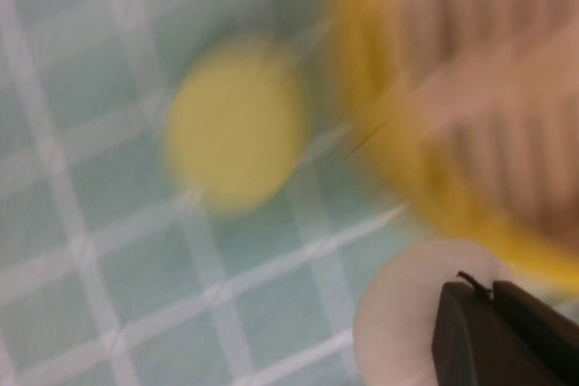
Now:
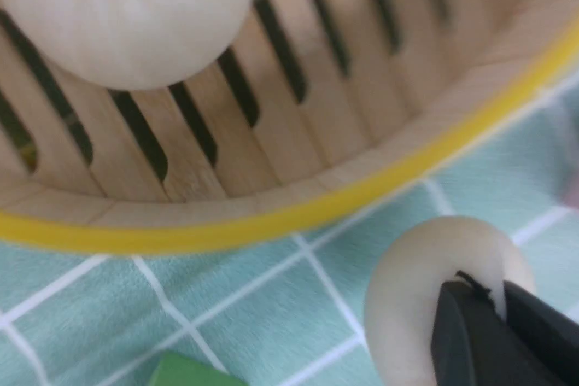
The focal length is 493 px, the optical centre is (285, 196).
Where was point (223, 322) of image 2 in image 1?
hidden
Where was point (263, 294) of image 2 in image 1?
hidden
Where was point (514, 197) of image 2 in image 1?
out of view
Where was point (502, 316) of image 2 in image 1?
on the gripper
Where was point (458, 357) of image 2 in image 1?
on the gripper
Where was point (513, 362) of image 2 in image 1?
on the gripper
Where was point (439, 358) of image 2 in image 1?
on the gripper
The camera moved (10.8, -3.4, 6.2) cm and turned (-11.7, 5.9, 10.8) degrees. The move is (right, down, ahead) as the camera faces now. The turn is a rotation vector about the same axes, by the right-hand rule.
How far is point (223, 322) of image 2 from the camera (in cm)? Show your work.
Match in image 1: hidden, so can't triangulate
Estimated depth ~ 16.7 cm
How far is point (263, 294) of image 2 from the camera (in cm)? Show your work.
Match in image 1: hidden, so can't triangulate
Estimated depth ~ 16.7 cm
